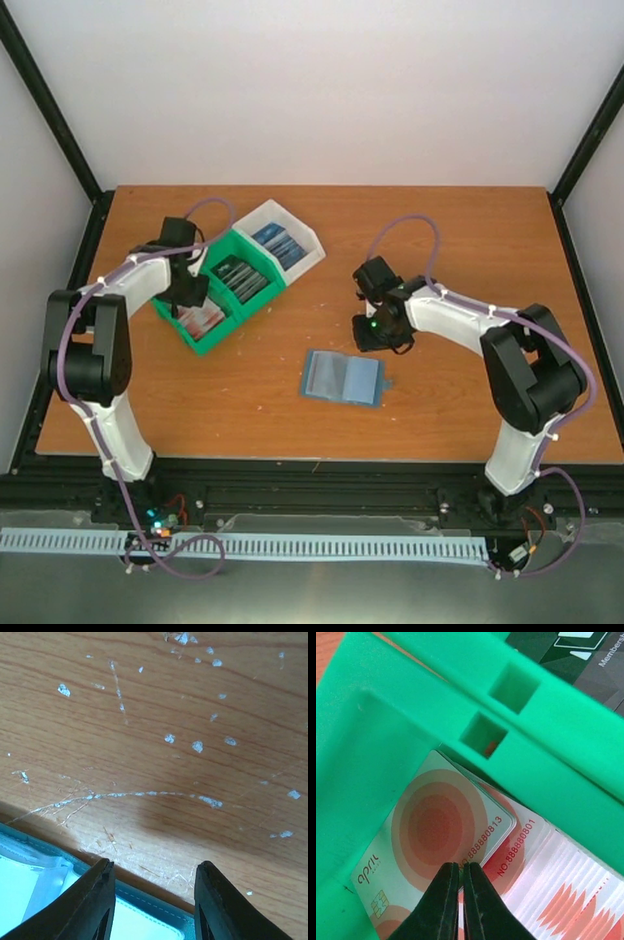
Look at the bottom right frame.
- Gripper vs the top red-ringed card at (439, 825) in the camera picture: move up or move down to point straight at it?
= up
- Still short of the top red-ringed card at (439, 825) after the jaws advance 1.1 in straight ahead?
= No.
